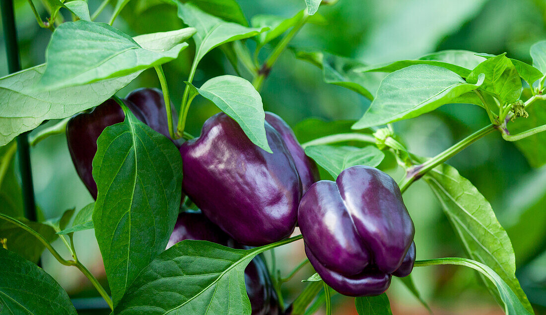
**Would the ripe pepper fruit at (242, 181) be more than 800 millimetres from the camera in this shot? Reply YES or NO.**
NO.

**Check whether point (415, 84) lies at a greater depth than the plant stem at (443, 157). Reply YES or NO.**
NO.

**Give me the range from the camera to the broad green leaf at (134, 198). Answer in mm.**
Roughly 345 millimetres.

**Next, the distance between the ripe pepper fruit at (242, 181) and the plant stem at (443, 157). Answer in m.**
Somewhere around 0.14 metres.

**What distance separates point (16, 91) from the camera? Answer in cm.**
That's 36 centimetres.

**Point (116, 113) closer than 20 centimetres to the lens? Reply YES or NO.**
NO.

